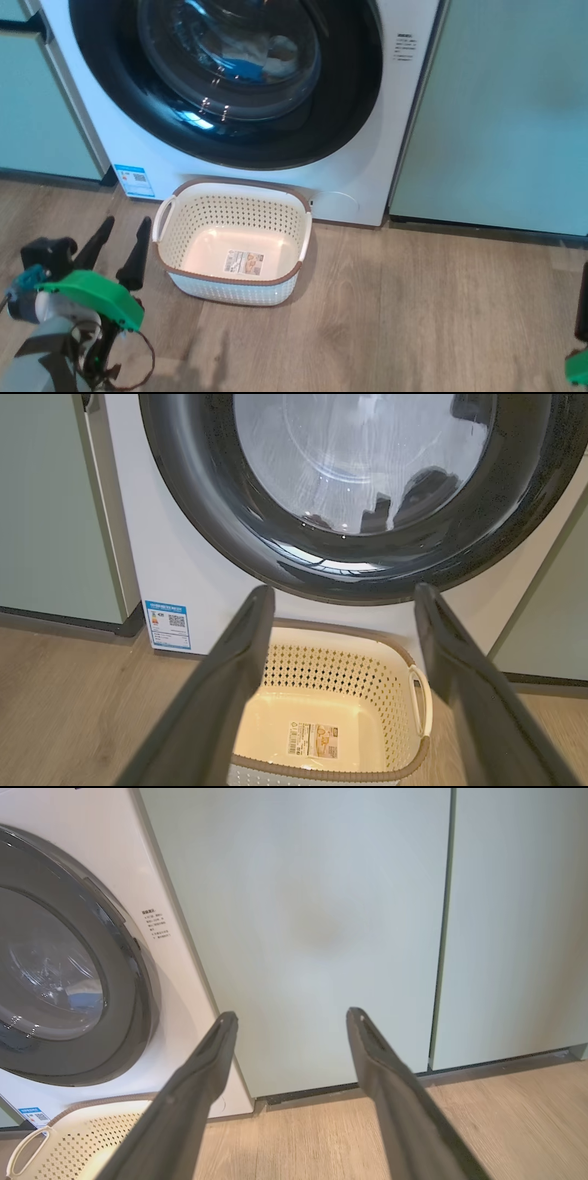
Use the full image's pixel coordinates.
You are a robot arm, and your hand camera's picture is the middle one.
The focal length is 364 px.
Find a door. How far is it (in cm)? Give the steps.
Pixel: (539, 468)
Opposite edges: (148, 444), (586, 444)
Span in pixels = 586 - 148 = 438 px
Actual span: about 48.5 cm
Depth = focal length * actual span / span in pixels = 364 * 48.5 / 438 = 40.3 cm
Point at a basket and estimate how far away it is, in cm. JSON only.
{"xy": [332, 727], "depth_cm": 61.4}
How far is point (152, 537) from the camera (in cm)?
52.5
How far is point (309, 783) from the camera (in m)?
0.432
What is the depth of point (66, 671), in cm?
63.8
